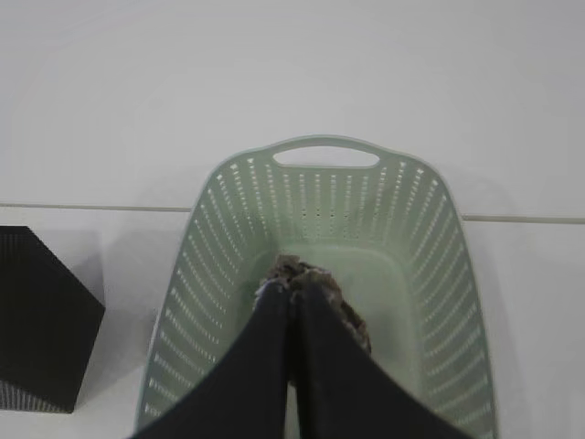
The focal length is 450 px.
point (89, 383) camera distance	11.6 inches
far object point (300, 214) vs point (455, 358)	point (300, 214)
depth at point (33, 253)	9.7 inches
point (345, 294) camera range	12.5 inches
